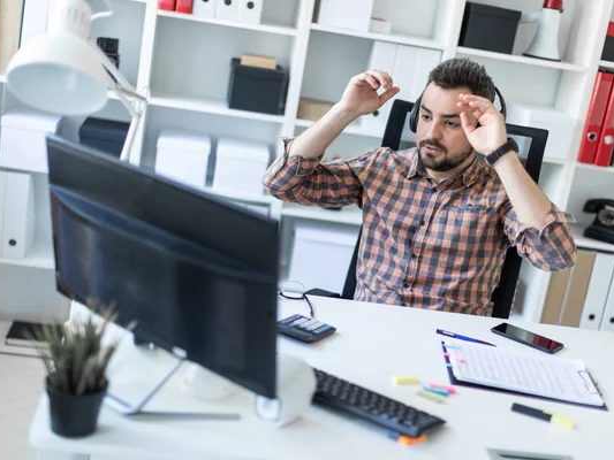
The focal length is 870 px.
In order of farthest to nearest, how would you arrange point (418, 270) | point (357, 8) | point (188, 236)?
point (357, 8), point (418, 270), point (188, 236)

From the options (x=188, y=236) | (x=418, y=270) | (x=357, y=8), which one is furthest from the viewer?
(x=357, y=8)

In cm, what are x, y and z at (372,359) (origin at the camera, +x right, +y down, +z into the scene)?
(13, 25, 169)

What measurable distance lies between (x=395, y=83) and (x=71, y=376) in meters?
2.06

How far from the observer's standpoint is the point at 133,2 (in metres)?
3.20

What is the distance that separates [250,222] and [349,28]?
2.01 meters

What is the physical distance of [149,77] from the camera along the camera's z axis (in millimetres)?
3026

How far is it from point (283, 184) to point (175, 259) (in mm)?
1015

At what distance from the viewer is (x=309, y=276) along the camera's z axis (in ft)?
10.4

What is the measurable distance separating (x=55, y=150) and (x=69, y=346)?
1.10ft

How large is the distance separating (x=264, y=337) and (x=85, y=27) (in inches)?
24.8

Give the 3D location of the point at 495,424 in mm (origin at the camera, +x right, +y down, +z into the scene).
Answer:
(325, 336, 1500)

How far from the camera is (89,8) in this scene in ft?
4.87

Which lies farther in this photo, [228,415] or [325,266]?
[325,266]

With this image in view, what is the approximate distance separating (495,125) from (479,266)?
39 cm

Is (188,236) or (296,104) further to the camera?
(296,104)

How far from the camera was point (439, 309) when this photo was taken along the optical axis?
222 centimetres

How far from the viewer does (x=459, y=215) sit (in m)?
2.23

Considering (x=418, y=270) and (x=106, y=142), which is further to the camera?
(x=106, y=142)

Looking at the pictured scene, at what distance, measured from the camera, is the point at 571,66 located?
3103 mm

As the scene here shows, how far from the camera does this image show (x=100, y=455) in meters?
1.46

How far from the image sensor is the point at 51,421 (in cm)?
126

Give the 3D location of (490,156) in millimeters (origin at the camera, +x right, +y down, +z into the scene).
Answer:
(431, -172, 2056)
